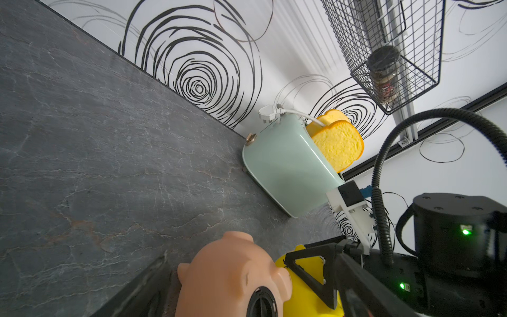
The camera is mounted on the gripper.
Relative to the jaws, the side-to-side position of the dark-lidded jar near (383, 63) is 20.6 cm right.
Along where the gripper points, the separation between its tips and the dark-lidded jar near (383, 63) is 25.0 cm.
